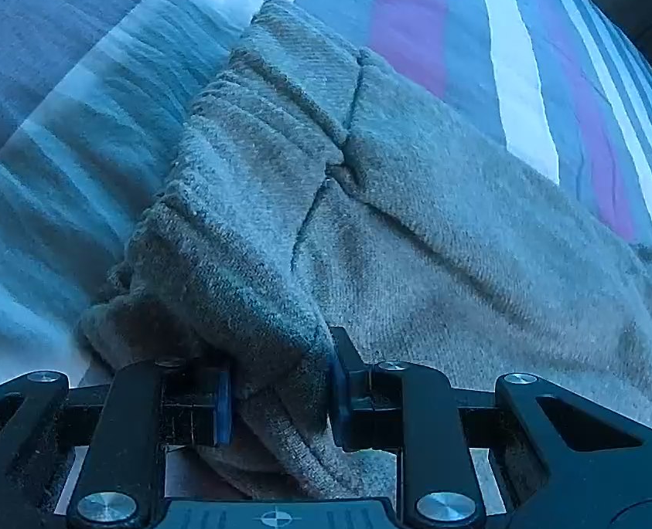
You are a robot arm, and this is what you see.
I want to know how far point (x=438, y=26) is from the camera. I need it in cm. 38.0
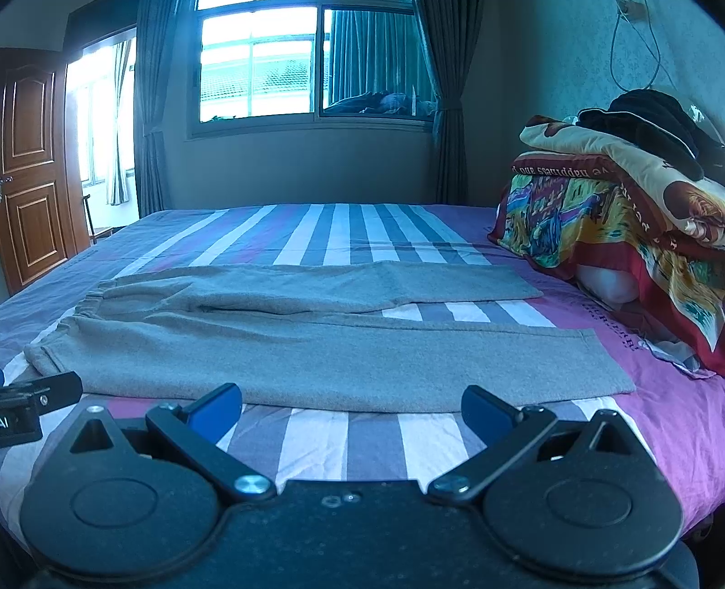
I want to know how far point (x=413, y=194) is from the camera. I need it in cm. 209.1
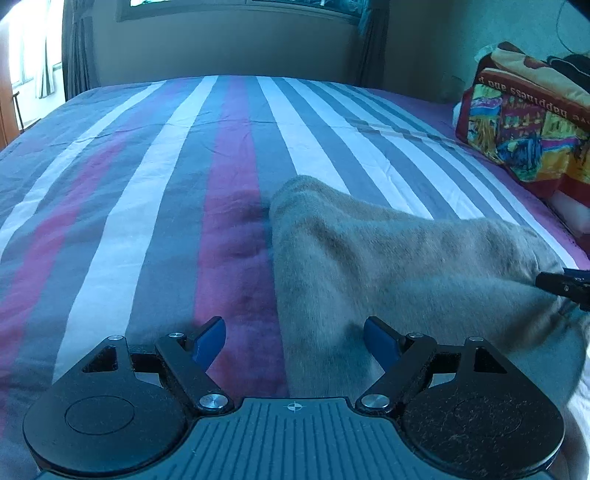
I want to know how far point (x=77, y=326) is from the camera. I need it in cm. 16.3
